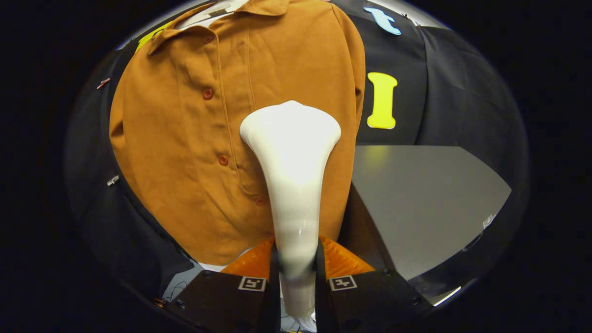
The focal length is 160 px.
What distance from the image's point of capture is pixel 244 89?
153 mm

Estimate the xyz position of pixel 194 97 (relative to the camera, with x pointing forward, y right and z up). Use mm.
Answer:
(146, -122, 96)

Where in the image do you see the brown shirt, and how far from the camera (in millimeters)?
(187, 149), 172 millimeters

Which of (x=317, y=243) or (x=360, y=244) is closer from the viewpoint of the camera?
(x=317, y=243)

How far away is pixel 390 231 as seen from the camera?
0.13m

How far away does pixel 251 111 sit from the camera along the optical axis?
0.542 feet

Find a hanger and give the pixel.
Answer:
(222, 7)

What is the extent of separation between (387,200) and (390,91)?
65.6 cm

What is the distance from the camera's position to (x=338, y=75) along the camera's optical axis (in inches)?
5.91

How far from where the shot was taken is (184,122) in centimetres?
15.8

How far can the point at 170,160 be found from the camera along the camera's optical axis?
0.17m

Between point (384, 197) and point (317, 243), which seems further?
point (384, 197)

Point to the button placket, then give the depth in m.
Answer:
(222, 159), 0.184 m

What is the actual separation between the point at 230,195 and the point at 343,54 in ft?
0.83

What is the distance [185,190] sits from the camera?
19.4cm

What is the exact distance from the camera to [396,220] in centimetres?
14.0

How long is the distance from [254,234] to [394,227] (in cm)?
20.8

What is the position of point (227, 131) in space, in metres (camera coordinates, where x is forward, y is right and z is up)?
(0.170, -0.079, 0.047)

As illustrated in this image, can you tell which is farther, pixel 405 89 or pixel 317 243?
pixel 405 89

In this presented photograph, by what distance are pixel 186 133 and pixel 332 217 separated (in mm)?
238

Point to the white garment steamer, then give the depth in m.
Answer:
[291, 184], 0.114 m
